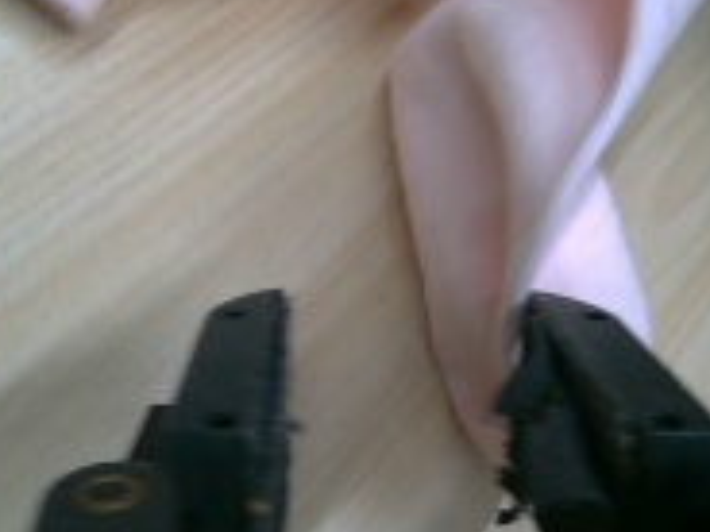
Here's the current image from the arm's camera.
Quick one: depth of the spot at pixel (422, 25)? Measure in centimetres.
The camera is 14.7 centimetres from the spot at pixel (422, 25).
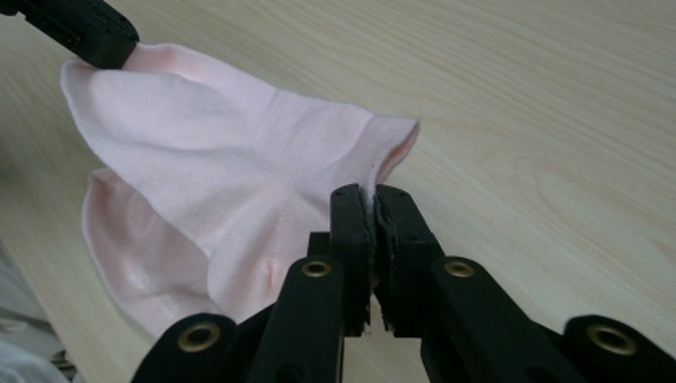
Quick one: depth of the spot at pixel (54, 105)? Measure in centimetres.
The camera is 27.6 centimetres from the spot at pixel (54, 105).
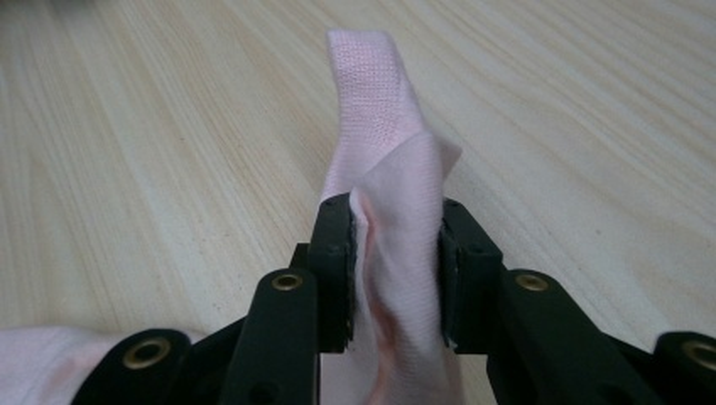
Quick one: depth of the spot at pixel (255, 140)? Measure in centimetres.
The camera is 16.1 centimetres from the spot at pixel (255, 140).
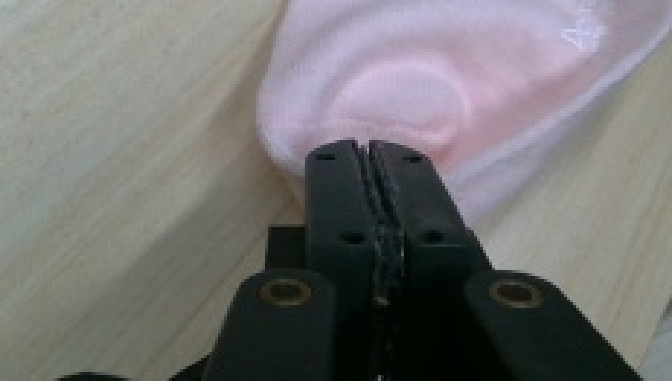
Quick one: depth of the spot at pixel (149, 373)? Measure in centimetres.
The camera is 10.0 centimetres from the spot at pixel (149, 373).
